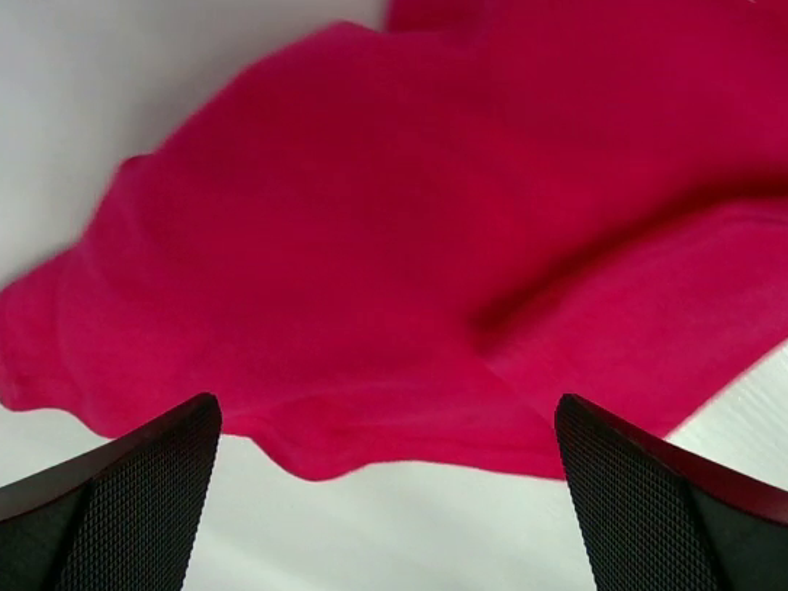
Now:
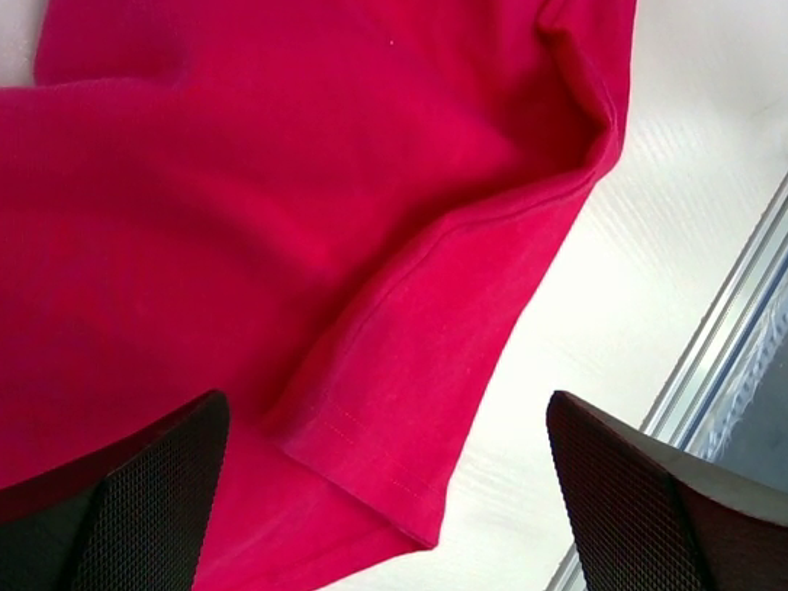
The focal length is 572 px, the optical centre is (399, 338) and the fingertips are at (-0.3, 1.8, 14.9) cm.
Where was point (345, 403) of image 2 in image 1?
[561, 346]
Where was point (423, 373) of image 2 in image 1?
[659, 344]
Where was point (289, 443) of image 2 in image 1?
[494, 363]
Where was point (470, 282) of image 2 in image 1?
[744, 275]
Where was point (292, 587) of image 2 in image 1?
[477, 461]
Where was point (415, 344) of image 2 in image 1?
[658, 316]
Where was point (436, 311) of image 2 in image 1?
[693, 292]
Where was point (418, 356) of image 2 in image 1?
[658, 327]
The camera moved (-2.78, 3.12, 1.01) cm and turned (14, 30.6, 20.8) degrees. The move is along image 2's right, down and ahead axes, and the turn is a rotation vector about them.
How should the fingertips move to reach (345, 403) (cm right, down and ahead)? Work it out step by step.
Same point in image 1: (561, 346)
Lens distortion: small
With the camera's turn undone = (561, 346) rotated by (-14, -30.6, -20.8) degrees = (272, 486)
Disparity in y = 486 - 403 = 83 px
Pixels from centre = 486 - 338 = 148 px
Depth = (focal length · move down - pixels from centre · move ahead) / disparity = (572 · 3.12 - 148 · 1.01) / 83 = (1784.64 - 149.48) / 83 = 1635.16 / 83 = 19.7 cm
Right of the camera = (x - centre x) · depth / focal length = (345 - 399) · 19.7 / 572 = -1.9 cm
Down from the camera = (y - centre y) · depth / focal length = (403 - 338) · 19.7 / 572 = 2.2 cm
Offset = (right, down, depth) - fingertips = (-1.9, 2.2, 19.7) - (-0.3, 1.8, 14.9) = (-1.6, 0.4, 4.8) cm
If I closed now, would that point be between the fingertips? no
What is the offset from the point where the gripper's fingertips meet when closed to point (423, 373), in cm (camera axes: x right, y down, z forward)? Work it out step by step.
Same point in image 1: (659, 344)
Lens distortion: small
With the camera's turn undone = (659, 344) rotated by (-14, -30.6, -20.8) degrees = (355, 447)
Disparity in y = 447 - 373 = 74 px
Pixels from centre = 447 - 338 = 109 px
Depth = (focal length · move down - pixels from centre · move ahead) / disparity = (572 · 3.12 - 109 · 1.01) / 74 = (1784.64 - 110.09) / 74 = 1674.55 / 74 = 22.6 cm
Right of the camera = (x - centre x) · depth / focal length = (423 - 399) · 22.6 / 572 = 0.9 cm
Down from the camera = (y - centre y) · depth / focal length = (373 - 338) · 22.6 / 572 = 1.4 cm
Offset = (right, down, depth) - fingertips = (0.9, 1.4, 22.6) - (-0.3, 1.8, 14.9) = (1.2, -0.4, 7.7) cm
If I closed now, would that point be between the fingertips? no
